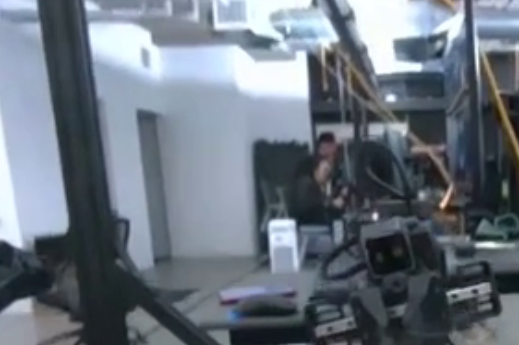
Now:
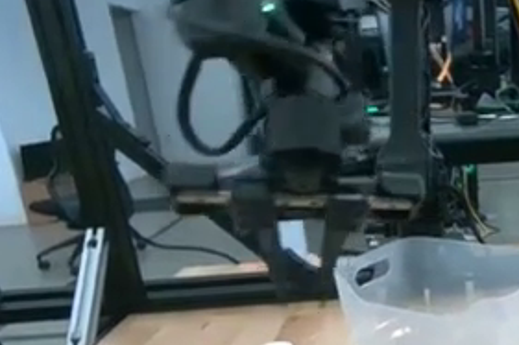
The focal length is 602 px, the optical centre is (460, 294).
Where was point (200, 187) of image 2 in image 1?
moved
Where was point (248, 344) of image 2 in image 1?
out of view
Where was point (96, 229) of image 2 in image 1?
out of view
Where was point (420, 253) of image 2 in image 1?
out of view
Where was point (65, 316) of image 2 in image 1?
out of view
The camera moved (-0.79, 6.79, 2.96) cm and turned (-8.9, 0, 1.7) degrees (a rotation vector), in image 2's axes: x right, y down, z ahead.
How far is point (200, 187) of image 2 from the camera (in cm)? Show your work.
Same point in image 1: it moved, so can't triangulate
Estimated depth ≈ 41.6 cm
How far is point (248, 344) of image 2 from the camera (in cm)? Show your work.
Same point in image 1: out of view, so can't triangulate
Estimated depth ≈ 62.4 cm
